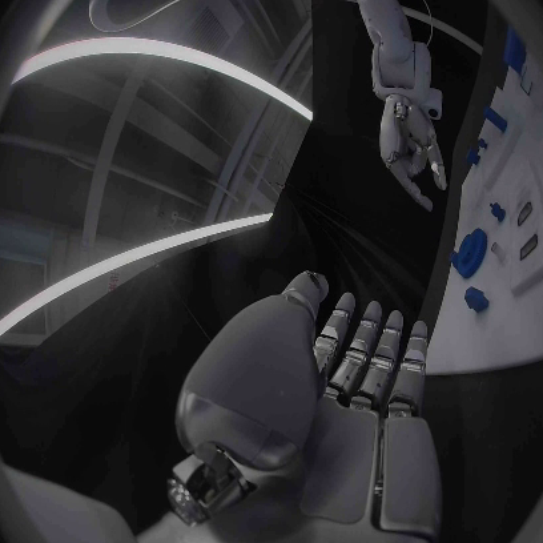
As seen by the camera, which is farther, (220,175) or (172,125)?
(220,175)

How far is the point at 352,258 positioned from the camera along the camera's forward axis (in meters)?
0.988

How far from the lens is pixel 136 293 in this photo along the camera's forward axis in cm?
64.6

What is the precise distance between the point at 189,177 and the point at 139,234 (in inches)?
32.64

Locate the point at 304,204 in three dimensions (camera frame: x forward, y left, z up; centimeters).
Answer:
(134.3, -24.3, 41.1)

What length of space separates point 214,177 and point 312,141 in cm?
149.8

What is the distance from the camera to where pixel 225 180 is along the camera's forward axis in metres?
2.517

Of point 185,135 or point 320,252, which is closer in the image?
point 320,252

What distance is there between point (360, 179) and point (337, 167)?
0.194 m

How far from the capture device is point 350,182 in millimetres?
1163

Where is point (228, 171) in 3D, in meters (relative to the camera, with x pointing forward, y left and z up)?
(2.475, 0.631, 1.163)

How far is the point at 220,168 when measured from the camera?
235.0 cm

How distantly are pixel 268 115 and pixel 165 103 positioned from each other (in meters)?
1.608

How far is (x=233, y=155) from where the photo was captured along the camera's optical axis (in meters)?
2.411

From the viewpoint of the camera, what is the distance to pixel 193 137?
1825 mm

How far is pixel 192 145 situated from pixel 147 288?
1760mm

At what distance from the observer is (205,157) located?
2.091m

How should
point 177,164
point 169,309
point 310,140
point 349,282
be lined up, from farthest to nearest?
point 177,164 → point 310,140 → point 349,282 → point 169,309

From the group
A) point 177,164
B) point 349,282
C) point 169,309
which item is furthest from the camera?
point 177,164

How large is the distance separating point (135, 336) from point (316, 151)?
4.924ft

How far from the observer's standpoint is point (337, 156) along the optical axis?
4.022 feet

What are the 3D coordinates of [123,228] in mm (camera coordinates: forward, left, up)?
(1674, 1684, 415)

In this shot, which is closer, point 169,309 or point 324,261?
point 169,309
